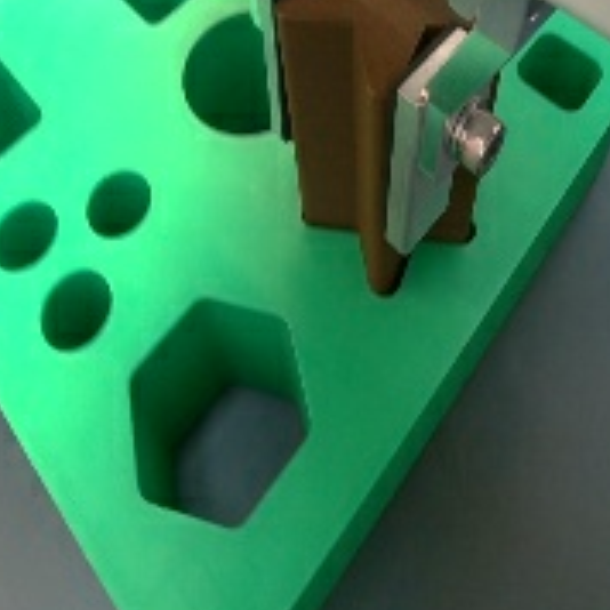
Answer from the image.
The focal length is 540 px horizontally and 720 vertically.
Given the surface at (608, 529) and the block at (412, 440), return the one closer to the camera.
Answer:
the block at (412, 440)
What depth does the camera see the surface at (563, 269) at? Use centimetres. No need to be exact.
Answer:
22 cm
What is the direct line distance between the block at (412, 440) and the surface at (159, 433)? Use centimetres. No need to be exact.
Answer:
8 cm
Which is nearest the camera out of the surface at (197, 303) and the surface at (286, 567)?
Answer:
the surface at (286, 567)
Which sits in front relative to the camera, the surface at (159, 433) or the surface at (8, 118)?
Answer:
the surface at (159, 433)
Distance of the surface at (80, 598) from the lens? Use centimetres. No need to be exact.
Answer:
18 cm
